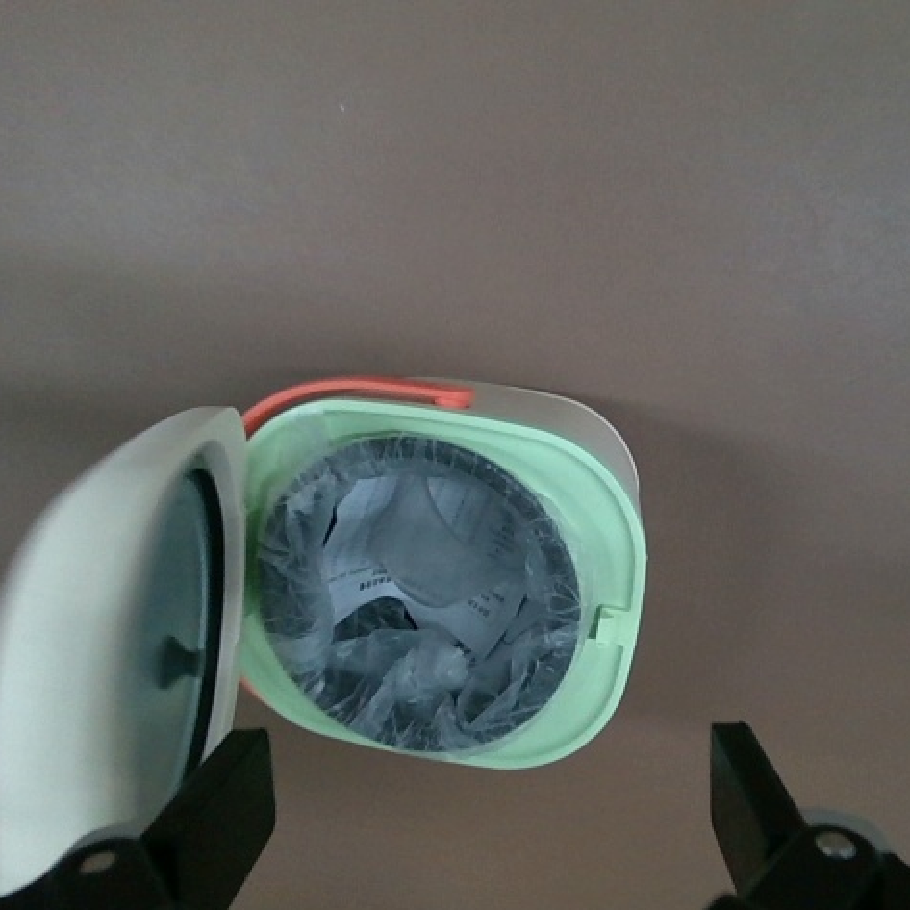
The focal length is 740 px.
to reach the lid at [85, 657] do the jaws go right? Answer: no
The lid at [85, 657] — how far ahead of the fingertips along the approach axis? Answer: 0.058 m
